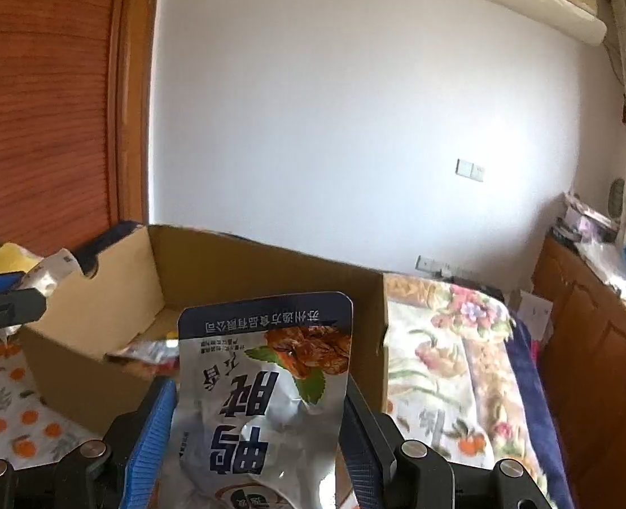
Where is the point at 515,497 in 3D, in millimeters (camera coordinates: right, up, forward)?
(50, -51, 54)

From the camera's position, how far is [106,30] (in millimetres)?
817

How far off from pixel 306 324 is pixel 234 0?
215.5cm

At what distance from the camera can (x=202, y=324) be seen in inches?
4.84

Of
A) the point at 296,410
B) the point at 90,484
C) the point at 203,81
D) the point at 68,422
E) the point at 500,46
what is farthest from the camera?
the point at 203,81

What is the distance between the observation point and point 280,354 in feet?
0.36

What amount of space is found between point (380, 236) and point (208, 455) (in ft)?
6.45

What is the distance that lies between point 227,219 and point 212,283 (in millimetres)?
1776

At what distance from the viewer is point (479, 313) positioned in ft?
3.66

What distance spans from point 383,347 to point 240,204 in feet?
6.29

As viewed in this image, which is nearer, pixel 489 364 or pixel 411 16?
pixel 489 364

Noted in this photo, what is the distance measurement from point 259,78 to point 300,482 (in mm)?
2014

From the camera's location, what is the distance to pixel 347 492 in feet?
0.69

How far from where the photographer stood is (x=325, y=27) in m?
1.60

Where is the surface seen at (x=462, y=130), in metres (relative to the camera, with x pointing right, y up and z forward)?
(0.828, 0.678, 1.685)

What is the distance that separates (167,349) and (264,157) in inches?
68.46

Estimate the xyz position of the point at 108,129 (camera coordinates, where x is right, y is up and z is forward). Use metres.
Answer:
(-0.663, 0.446, 0.971)

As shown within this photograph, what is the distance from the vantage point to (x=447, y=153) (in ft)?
5.75

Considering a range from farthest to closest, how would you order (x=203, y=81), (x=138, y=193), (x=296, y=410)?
1. (x=138, y=193)
2. (x=203, y=81)
3. (x=296, y=410)

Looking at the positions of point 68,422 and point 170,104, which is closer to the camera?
point 68,422

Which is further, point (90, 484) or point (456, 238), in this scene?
point (456, 238)

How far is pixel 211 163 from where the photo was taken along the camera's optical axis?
6.606 feet

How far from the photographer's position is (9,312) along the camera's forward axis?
4.75 inches
